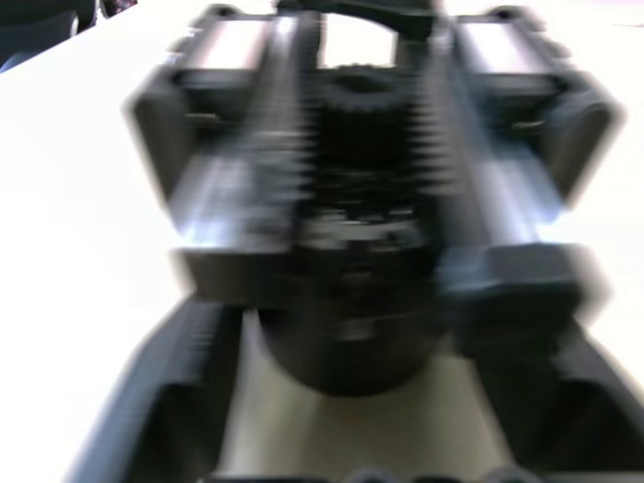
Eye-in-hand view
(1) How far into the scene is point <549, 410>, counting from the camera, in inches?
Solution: It's 2.4in away.
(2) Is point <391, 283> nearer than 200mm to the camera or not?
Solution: yes
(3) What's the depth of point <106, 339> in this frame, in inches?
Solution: It's 4.0in away.
